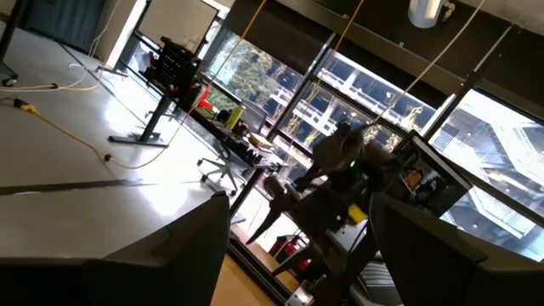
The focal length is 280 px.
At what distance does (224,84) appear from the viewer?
397.0 centimetres

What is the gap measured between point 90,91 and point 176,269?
4290 mm

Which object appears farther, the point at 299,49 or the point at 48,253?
the point at 299,49

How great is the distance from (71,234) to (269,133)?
98.40 inches

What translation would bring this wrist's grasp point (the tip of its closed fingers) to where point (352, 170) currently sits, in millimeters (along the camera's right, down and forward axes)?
(99, 2, 276)

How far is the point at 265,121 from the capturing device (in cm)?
349.8

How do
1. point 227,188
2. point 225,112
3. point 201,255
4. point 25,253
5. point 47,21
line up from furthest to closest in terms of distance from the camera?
1. point 47,21
2. point 227,188
3. point 225,112
4. point 25,253
5. point 201,255

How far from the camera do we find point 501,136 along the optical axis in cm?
294.1

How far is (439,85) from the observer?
3028 millimetres

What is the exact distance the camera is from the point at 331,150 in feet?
1.313

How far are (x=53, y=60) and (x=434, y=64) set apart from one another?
4847 millimetres

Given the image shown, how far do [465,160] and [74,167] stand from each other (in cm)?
384.8

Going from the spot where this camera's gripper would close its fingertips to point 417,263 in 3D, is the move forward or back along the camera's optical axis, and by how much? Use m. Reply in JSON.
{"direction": "back", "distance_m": 0.034}

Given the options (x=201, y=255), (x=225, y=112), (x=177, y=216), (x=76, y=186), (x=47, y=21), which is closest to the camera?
(x=201, y=255)

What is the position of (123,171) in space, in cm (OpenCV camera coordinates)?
(-138.7, 14.4, 251.6)

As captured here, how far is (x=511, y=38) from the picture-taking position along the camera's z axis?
278.5cm

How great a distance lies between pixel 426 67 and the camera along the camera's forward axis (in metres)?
3.040

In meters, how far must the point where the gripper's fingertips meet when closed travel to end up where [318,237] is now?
0.322

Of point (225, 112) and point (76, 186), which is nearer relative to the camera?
point (76, 186)

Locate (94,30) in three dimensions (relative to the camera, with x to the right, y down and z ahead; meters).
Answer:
(-2.966, -2.071, 4.491)

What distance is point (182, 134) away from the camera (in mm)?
3998

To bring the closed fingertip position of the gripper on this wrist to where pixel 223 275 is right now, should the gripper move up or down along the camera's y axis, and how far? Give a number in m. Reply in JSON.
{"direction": "down", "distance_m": 0.311}

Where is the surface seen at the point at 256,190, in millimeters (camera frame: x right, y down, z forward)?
(-226, 434, 3408)

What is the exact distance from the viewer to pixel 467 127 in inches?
120.05

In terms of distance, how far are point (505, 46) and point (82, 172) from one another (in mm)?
4158

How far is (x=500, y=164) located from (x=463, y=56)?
1.234 metres

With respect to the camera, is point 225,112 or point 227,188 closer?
point 225,112
